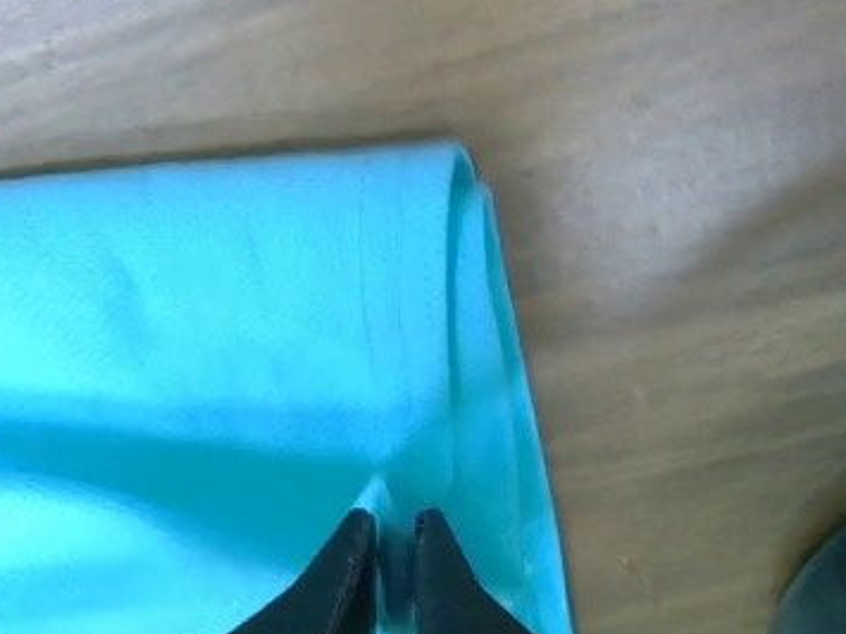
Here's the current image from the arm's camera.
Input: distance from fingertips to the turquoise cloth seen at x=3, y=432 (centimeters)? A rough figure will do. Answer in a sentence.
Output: The turquoise cloth lies roughly 8 cm from the fingertips.
